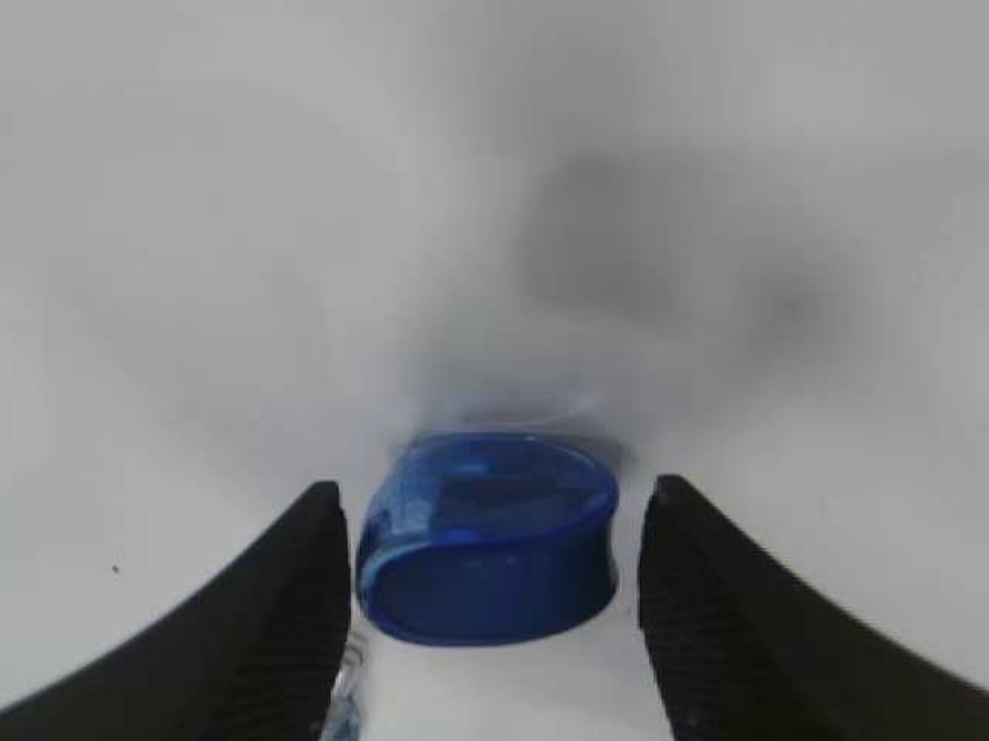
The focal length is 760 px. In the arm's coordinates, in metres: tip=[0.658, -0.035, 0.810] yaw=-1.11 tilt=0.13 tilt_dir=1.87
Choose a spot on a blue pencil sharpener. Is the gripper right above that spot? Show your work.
Blue pencil sharpener: at (490, 534)
Where the gripper would land: (490, 498)
Gap right in the picture ~ 0.001 m
Gap up in the picture ~ 0.005 m, after correcting for the viewing angle (in raw pixels, the point is below the landing spot)
Picture right, in the arm's axes = (cos(yaw), sin(yaw)) = (cos(-1.11), sin(-1.11)) = (0.445, -0.896)
Picture up, in the arm's axes = (-sin(yaw), cos(yaw)) = (0.896, 0.445)
Move = gap right * picture right + gap up * picture up = 0.001 * (0.445, -0.896) + 0.005 * (0.896, 0.445) = (0.005, 0.001) m
Target = tip + move = (0.658, -0.035) + (0.005, 0.001) = (0.663, -0.034) m
Distance to move = sqrt(0.005**2 + 0.001**2) = 0.005 m
Lined up (within 0.02 m)? 0.005 < 0.02, so yes
